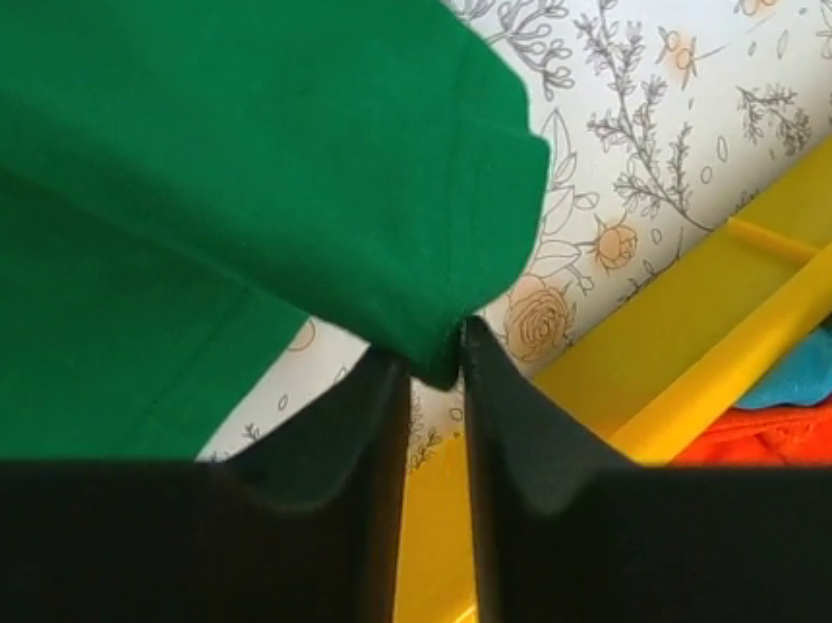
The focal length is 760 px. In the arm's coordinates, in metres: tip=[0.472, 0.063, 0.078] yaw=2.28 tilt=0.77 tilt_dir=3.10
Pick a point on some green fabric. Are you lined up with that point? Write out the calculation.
Green fabric: at (146, 115)
Going straight down, the gripper lands at: (434, 328)
Gap right in the picture ≈ -0.041 m
Gap up in the picture ≈ 0.040 m
Picture right, in the arm's axes = (cos(yaw), sin(yaw)) = (cos(2.28), sin(2.28)) = (-0.651, 0.759)
Picture up, in the arm's axes = (-sin(yaw), cos(yaw)) = (-0.759, -0.651)
Move = gap right × picture right + gap up × picture up = -0.041 × (-0.651, 0.759) + 0.040 × (-0.759, -0.651) = (-0.004, -0.057) m
Goal = tip + move = (0.472, 0.063) + (-0.004, -0.057) = (0.468, 0.006) m
Distance to move = √((-0.004)² + (-0.057)²) = 0.057 m
Lined up (within 0.02 m)? 0.057 ≥ 0.02, so no
